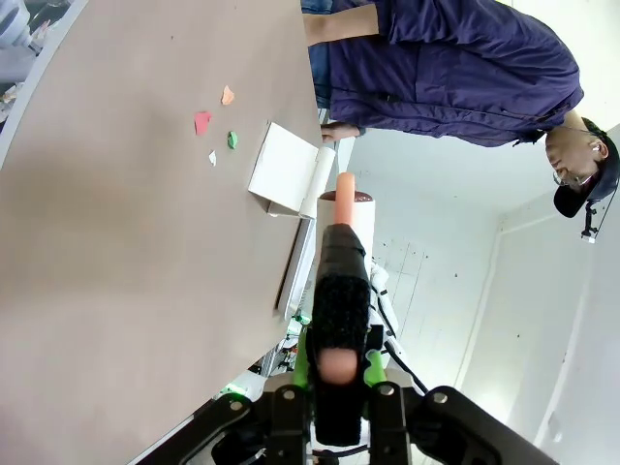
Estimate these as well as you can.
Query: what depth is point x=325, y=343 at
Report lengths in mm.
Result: 110 millimeters
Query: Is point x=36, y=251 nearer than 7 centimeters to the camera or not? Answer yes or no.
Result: no
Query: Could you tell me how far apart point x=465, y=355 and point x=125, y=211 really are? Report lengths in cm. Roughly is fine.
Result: 402 centimeters
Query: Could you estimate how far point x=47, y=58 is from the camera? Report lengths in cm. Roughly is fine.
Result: 12 centimeters
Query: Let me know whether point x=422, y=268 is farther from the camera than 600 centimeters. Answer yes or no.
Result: no
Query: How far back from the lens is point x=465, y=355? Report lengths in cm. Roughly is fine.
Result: 352 centimeters
